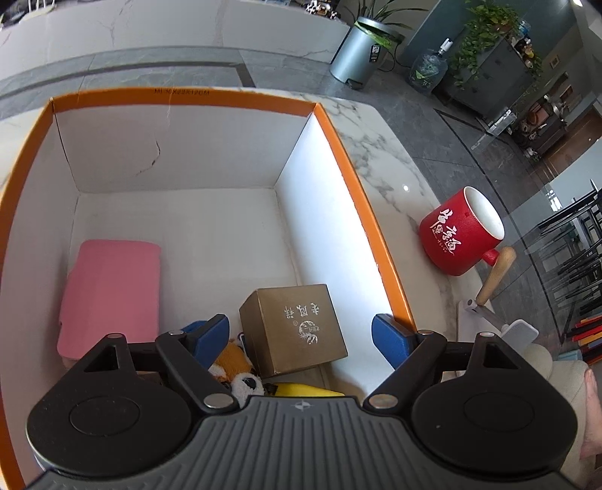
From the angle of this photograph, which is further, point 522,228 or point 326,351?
point 522,228

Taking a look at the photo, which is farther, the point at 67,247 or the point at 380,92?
the point at 380,92

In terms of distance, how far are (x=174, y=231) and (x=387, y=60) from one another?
2265mm

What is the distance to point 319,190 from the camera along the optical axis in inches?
8.43

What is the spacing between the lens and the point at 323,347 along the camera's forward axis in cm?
17.7

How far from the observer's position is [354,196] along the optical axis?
177mm

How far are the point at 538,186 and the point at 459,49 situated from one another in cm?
216.1

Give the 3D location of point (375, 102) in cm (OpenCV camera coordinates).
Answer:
(42.1, -85.4, 141.9)

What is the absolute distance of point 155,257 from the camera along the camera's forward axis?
185 mm

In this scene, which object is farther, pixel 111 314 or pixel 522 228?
pixel 522 228

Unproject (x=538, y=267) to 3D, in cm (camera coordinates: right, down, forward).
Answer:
(171.5, 11.3, 149.8)

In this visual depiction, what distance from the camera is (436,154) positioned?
1.419m

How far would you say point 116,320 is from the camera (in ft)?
0.471

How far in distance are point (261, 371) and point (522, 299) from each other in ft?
5.411

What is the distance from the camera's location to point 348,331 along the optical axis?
0.612 ft

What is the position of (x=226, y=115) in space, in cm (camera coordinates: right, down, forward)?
(-5.5, -9.9, 18.5)

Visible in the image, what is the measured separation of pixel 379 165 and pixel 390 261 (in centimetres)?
28.0

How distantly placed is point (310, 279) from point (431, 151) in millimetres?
1499

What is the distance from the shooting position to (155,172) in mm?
211

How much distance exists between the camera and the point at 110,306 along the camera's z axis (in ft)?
0.482

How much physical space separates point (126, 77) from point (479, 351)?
133.0cm

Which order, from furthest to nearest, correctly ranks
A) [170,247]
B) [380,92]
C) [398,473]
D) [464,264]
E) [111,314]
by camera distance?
[380,92] → [464,264] → [170,247] → [111,314] → [398,473]

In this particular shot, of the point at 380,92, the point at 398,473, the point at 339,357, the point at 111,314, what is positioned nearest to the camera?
the point at 398,473
